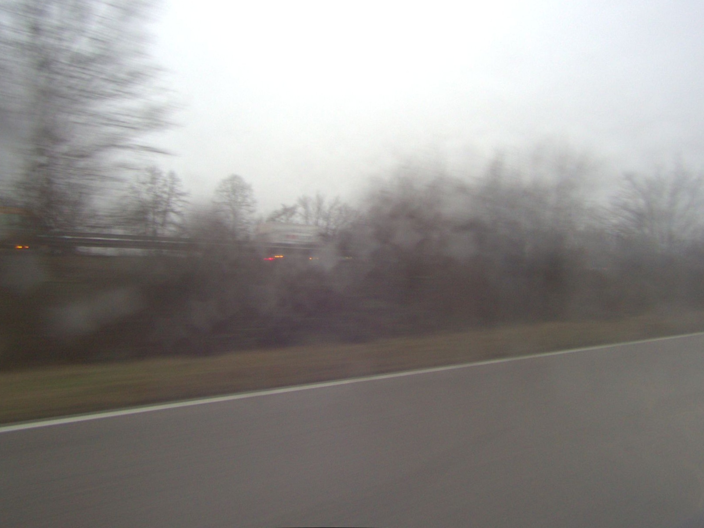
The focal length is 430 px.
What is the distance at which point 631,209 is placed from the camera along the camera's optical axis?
26261 millimetres

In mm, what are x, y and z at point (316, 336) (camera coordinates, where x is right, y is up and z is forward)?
(-832, -1600, 9868)

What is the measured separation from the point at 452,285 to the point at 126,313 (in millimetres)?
9462

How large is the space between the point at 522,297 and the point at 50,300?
1401 centimetres

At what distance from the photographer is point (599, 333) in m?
10.8

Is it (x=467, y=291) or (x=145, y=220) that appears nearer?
(x=145, y=220)

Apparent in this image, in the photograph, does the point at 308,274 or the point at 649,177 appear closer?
the point at 308,274

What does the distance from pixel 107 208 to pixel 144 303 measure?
3.95 metres

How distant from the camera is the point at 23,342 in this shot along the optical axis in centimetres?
754

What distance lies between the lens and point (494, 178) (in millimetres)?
17711

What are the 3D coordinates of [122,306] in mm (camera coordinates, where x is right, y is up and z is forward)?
(-4669, -823, 8568)

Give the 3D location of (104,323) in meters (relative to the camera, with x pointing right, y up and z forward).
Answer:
(-4.97, -1.15, 8.44)

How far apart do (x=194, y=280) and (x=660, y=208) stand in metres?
26.9

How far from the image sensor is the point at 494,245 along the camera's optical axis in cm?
1508

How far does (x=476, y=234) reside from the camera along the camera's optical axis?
14.9 m

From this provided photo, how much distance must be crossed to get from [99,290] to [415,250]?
8997 mm

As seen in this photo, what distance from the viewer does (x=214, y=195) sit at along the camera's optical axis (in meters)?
14.7

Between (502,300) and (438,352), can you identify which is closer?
(438,352)

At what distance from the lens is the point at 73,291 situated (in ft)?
27.3

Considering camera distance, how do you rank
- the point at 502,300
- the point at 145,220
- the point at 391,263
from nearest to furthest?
the point at 145,220
the point at 391,263
the point at 502,300

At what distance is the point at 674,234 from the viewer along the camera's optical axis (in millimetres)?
25584

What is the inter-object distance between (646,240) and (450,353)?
2396 centimetres

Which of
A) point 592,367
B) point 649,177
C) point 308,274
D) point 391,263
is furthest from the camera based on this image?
point 649,177
